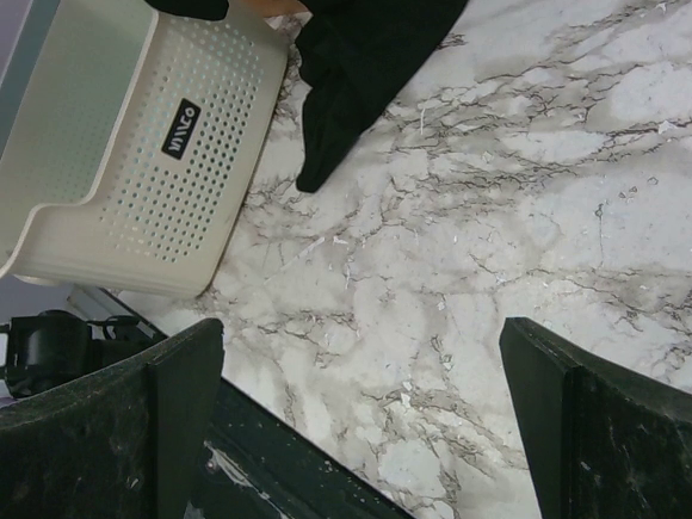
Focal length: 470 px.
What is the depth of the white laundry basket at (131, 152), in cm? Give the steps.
Physical span ~ 26.1 cm
Edge pixels: (90, 282), (173, 17)
Span in the image = sqrt((173 - 90)**2 + (282 - 17)**2) = 278 px
Depth = focal length * physical span / span in the image = 470 * 26.1 / 278 = 44.1 cm
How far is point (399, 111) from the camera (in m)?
0.441
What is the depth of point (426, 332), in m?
0.371
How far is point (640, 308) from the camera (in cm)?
28.8
